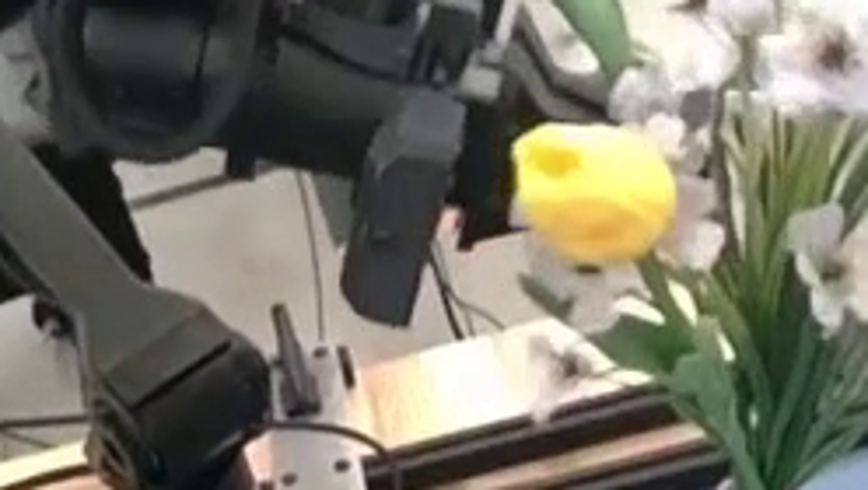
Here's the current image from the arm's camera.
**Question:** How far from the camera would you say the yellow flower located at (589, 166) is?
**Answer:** It's about 10.6 in away.

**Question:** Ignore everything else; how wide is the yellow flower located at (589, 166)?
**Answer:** I'd estimate 1.4 in.

